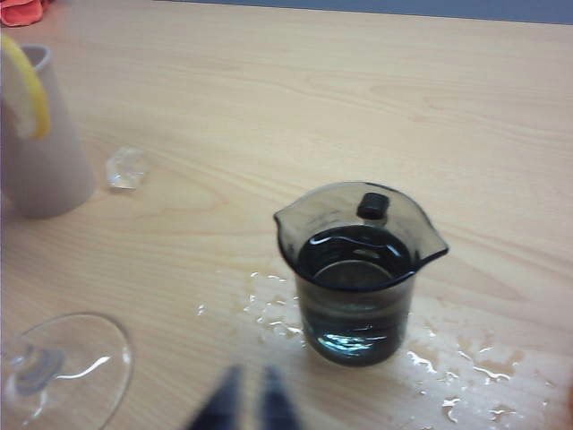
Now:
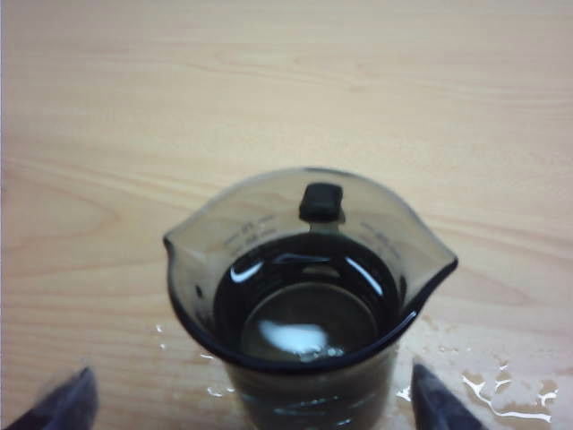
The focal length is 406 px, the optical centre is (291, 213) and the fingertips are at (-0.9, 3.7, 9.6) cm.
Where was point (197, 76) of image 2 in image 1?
[290, 97]
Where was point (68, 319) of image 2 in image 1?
[193, 265]
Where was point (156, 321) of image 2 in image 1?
[250, 274]
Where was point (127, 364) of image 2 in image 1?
[230, 297]
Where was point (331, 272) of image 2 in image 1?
[373, 254]
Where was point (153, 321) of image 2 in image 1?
[248, 274]
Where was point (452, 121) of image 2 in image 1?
[494, 154]
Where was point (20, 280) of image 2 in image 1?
[160, 237]
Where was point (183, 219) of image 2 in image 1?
[281, 206]
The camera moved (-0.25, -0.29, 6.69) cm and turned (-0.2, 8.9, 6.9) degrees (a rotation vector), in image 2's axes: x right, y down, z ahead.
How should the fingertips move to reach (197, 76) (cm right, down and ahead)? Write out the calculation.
Same point in image 1: (290, 97)
Lens distortion: small
Without the rotation = (290, 97) rotated by (0.2, -8.9, -6.9) degrees = (212, 98)
Parallax in y = 98 − 76 = 22 px
Pixels from centre = 98 − 213 = -115 px
Depth = (focal length × move down − pixels from centre × move ahead) / parallax = (406 × (-0.29) − (-115) × 6.69) / 22 = (-117.74 − (-769.35)) / 22 = 651.61 / 22 = 29.6 cm
Right of the camera = (x − centre x) × depth / focal length = (197 − 291) × 29.6 / 406 = -6.9 cm
Down from the camera = (y − centre y) × depth / focal length = (76 − 213) × 29.6 / 406 = -10.0 cm
From the fingertips = (right, down, depth) − fingertips = (-6.9, -10.0, 29.6) − (-0.9, 3.7, 9.6) = (-6.0, -13.7, 20.0) cm
Is that point where the fingertips would close? no
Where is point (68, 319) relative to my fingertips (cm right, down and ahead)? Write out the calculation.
Same point in image 1: (193, 265)
Lens distortion: small
Without the rotation = (193, 265) rotated by (0.2, -8.9, -6.9) degrees = (131, 282)
Parallax in x = 131 − 68 = 63 px
Pixels from centre = 131 − 291 = -160 px
Depth = (focal length × move right − pixels from centre × move ahead) / parallax = (406 × (-0.25) − (-160) × 6.69) / 63 = (-101.5 − (-1070.4)) / 63 = 968.9 / 63 = 15.4 cm
Right of the camera = (x − centre x) × depth / focal length = (68 − 291) × 15.4 / 406 = -8.5 cm
Down from the camera = (y − centre y) × depth / focal length = (319 − 213) × 15.4 / 406 = 4.0 cm
From the fingertips = (right, down, depth) − fingertips = (-8.5, 4.0, 15.4) − (-0.9, 3.7, 9.6) = (-7.6, 0.3, 5.8) cm
Is that point where the fingertips would close? no
